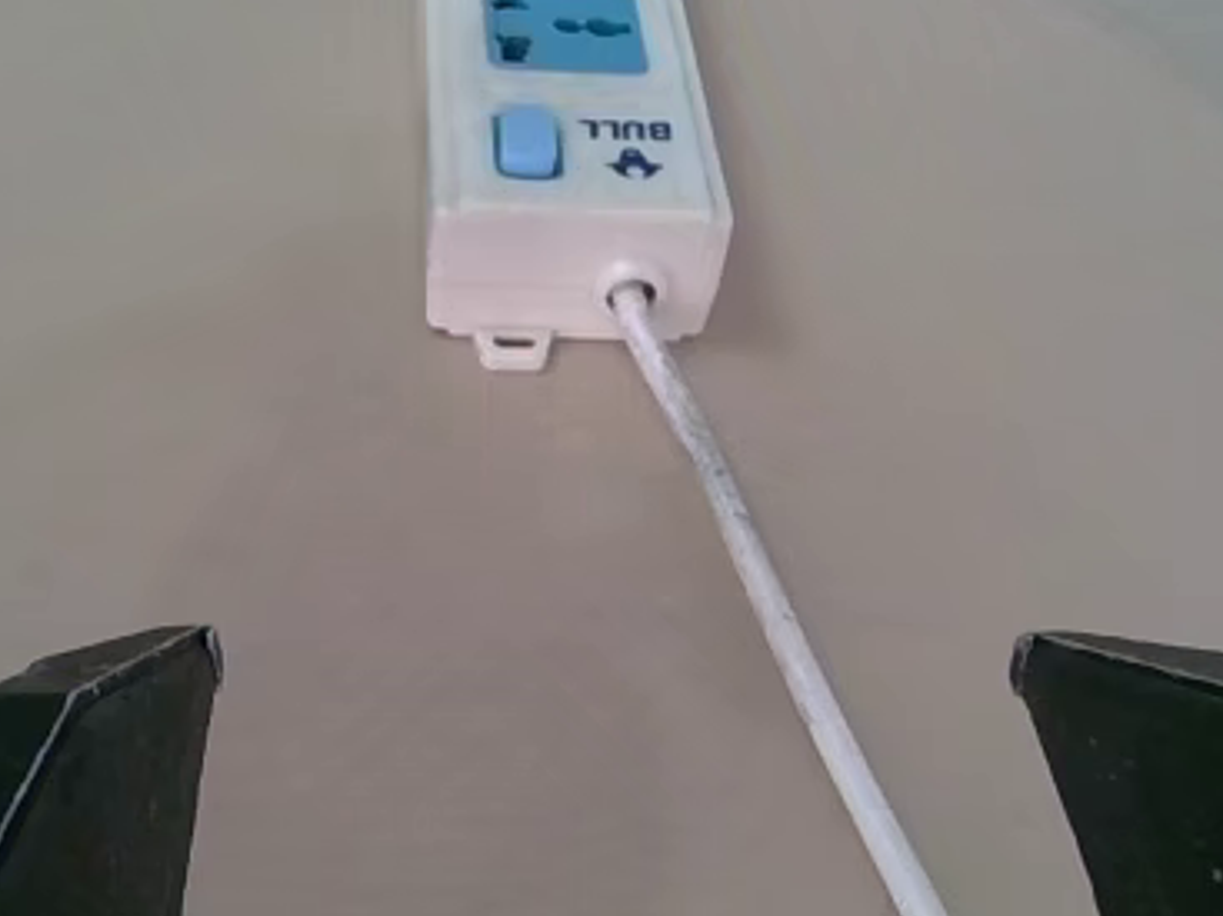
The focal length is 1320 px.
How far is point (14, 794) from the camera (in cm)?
6.8
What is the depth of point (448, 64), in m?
0.260
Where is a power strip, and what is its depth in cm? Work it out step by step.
Pixel: (574, 158)
Opposite edges: (428, 70), (695, 67)
Size in the image = √((695 - 428)² + (70 - 67)²) = 267 px
Physical size ≈ 5.5 cm
Depth = focal length · physical size / size in the image = 1320 · 5.5 / 267 = 27.2 cm
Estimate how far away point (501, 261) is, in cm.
24.7
